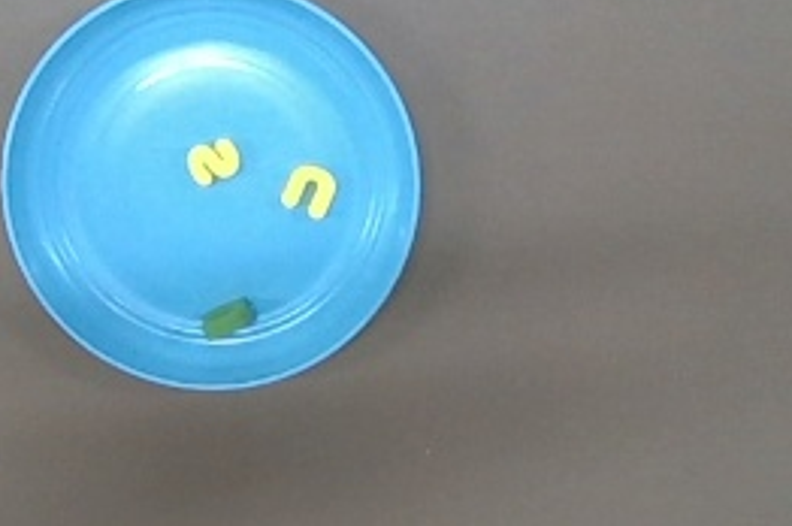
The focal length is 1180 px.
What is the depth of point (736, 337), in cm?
59.7
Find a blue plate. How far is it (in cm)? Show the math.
Position in the image: (149, 225)
Edges: (4, 184), (418, 184)
Size in the image = 418 - 4 = 414 px
Physical size ≈ 19.6 cm
Depth = focal length * physical size / size in the image = 1180 * 19.6 / 414 = 55.9 cm
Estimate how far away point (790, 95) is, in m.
0.58
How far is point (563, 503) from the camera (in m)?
0.61
